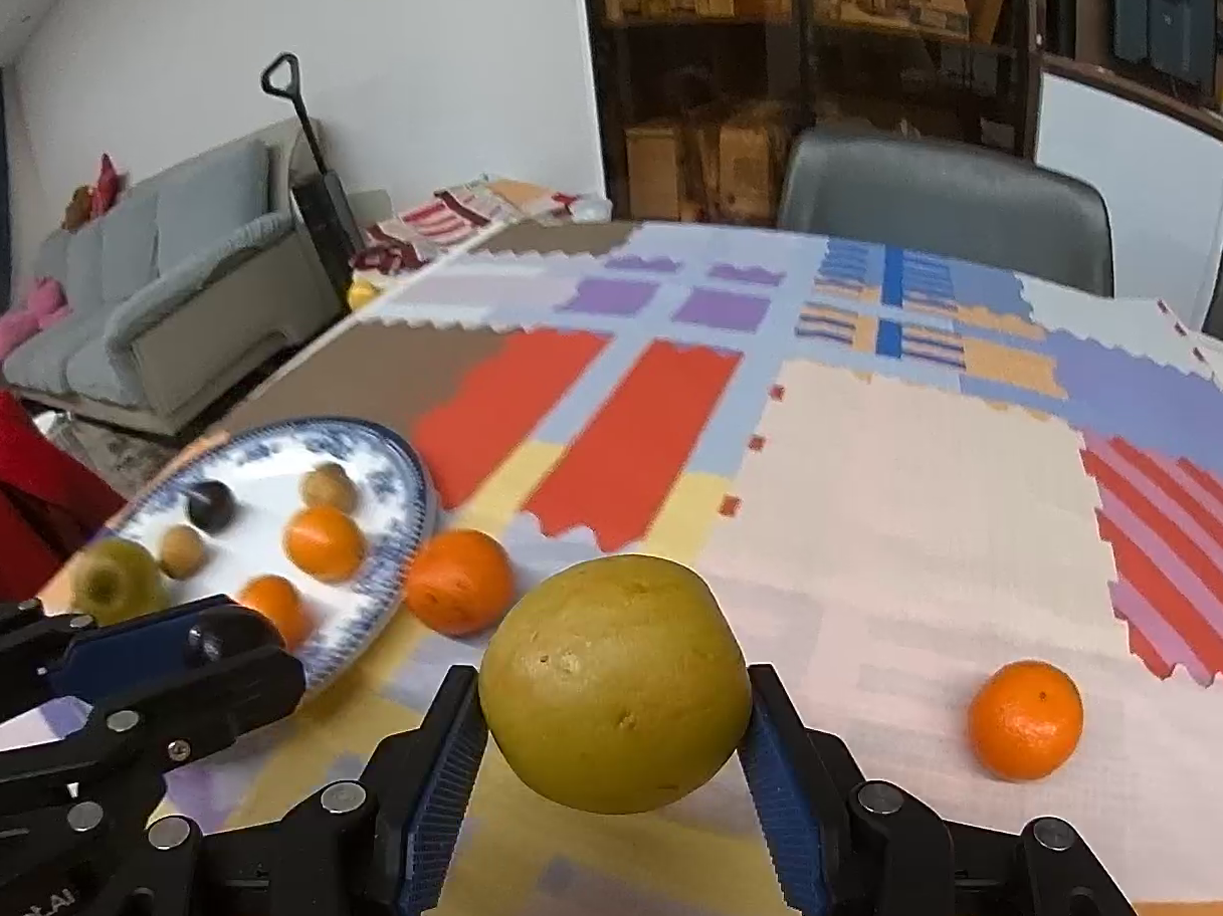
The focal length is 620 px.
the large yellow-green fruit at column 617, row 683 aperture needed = 1.8 inches
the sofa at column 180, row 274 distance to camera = 53.2 inches
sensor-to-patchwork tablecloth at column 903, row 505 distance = 10.2 inches
